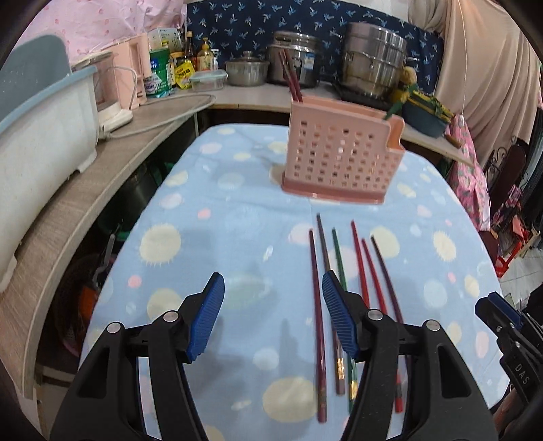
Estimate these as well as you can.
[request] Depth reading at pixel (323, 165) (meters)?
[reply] 0.291
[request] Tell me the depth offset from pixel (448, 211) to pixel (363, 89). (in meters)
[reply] 0.314
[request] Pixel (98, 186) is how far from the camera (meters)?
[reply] 0.227
